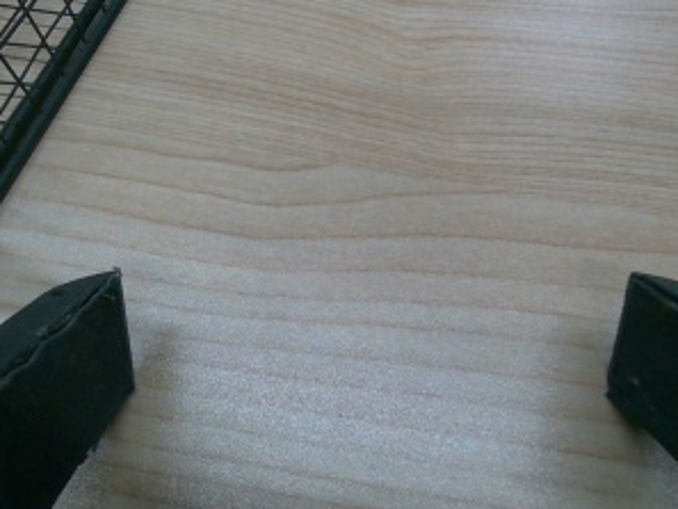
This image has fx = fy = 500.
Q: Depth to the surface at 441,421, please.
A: Approx. 3.7in.
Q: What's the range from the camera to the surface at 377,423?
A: Approx. 3.6in.
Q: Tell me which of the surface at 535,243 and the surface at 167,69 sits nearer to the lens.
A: The surface at 535,243.
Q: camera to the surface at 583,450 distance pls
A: Approx. 3.6in.
